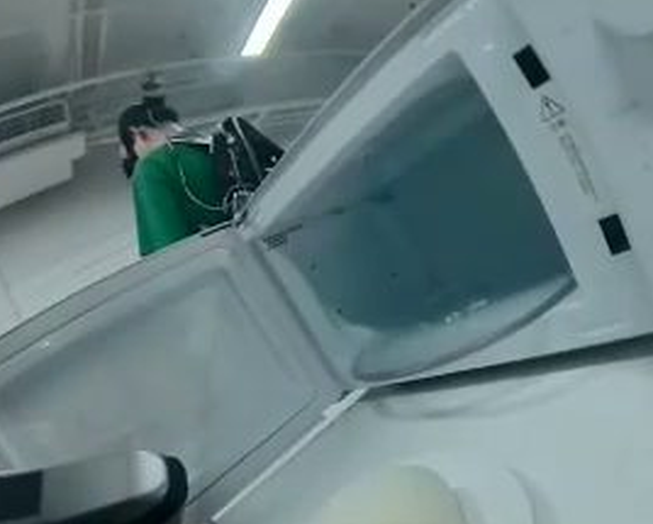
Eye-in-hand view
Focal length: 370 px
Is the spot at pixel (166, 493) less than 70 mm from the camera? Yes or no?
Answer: no
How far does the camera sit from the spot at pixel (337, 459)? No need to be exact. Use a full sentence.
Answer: The spot at pixel (337, 459) appears at a camera distance of 302 mm.
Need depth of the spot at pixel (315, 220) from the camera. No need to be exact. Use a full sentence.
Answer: From the lens, the spot at pixel (315, 220) is about 472 mm away.
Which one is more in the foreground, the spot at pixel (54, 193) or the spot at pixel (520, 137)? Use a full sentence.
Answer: Weighing the spot at pixel (54, 193) against the spot at pixel (520, 137) for camera distance, the nearer is the spot at pixel (520, 137).
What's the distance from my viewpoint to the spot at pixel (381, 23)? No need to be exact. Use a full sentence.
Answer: The range from the camera to the spot at pixel (381, 23) is 4266 mm.
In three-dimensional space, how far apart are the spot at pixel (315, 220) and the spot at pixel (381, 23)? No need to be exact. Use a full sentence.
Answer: Going straight from the spot at pixel (315, 220) to the spot at pixel (381, 23) covers 4798 mm.
